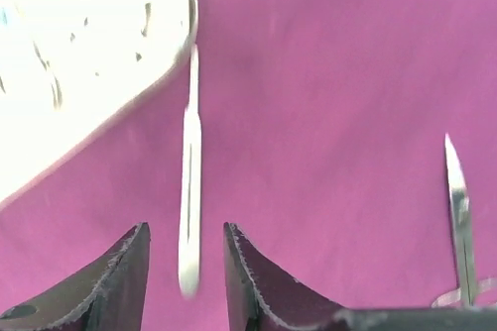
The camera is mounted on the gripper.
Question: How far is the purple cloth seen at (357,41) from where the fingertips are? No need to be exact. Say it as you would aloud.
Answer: Twelve centimetres.

